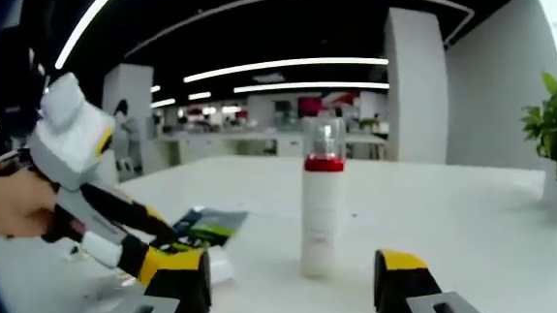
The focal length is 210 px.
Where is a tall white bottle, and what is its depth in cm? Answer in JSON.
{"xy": [325, 134], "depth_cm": 17.8}
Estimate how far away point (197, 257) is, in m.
0.091
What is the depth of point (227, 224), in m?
0.332
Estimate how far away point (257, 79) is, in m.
4.569
